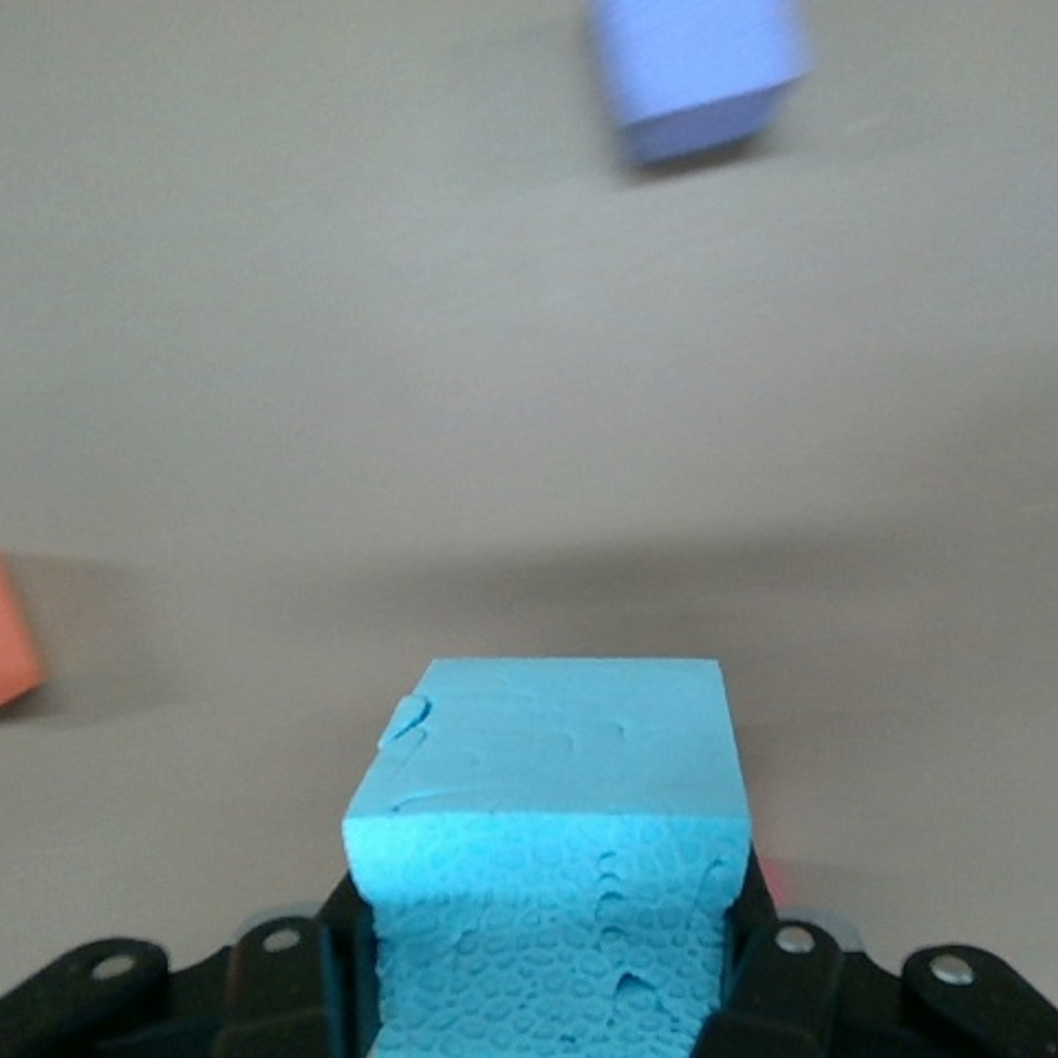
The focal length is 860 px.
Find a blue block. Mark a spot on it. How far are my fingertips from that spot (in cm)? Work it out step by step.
Where the fingertips would meet: at (563, 861), depth ≈ 16.4 cm
Blue block: at (695, 71), depth ≈ 28.7 cm
Ahead = object depth − fingertip depth = 28.7 − 16.4 = 12.3 cm
Right of the fingertips ≈ 3.7 cm
Down from the fingertips ≈ -22.0 cm
Straight-line distance = √(ahead² + right² + down²) = √(12.3² + 3.7² + (-22.0)²) = 25.5 cm
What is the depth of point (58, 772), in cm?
38.9
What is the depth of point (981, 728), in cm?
39.6
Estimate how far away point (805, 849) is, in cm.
40.4
